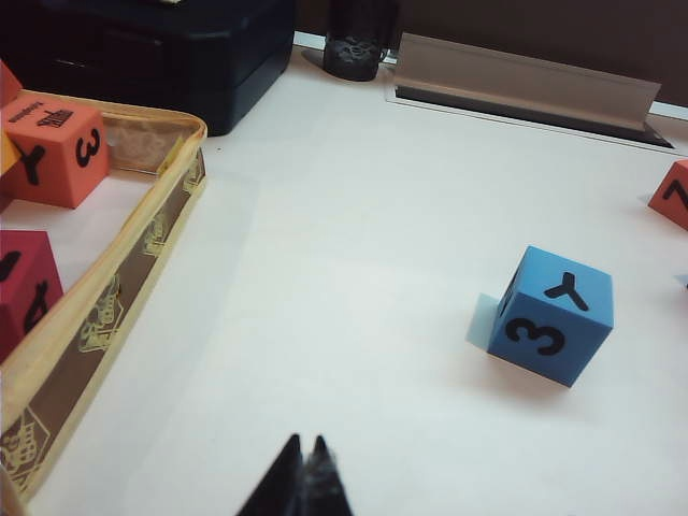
Input: Distance the end effector must still advance to draw level with the blue block at pixel (552,315), in centimeters?
Output: 15.0
Input: Distance the end effector must still advance to draw level with the orange block at pixel (53,151), in centimeters?
Output: 22.9
Input: Distance the end effector must still advance to draw level with the yellow-rimmed box lid at pixel (106,313), in centimeters?
Output: 12.8
Input: Distance the end effector must still advance to draw level with the magenta block at pixel (26,286), in centimeters?
Output: 11.0
Input: The orange block at pixel (53,151) sideways from the fingers: how far, in centimeters?
Output: 17.7 to the left
Input: Left/right offset of the blue block at pixel (552,315) with respect to the end effector, in centimeters?
Output: 11.3 to the right
